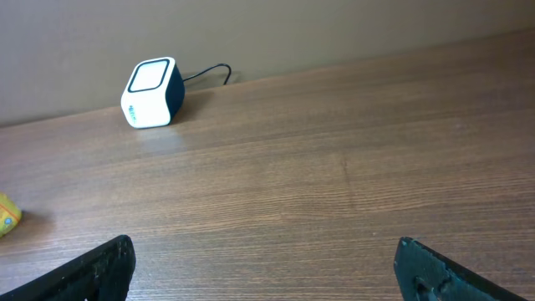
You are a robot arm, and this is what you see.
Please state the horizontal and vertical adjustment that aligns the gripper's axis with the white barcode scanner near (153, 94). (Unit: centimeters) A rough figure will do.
The in-plane displacement from the gripper axis to the white barcode scanner near (153, 94) amounts to 20 cm to the left and 4 cm down.
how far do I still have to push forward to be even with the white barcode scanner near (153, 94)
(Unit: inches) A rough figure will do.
Still 15 in.
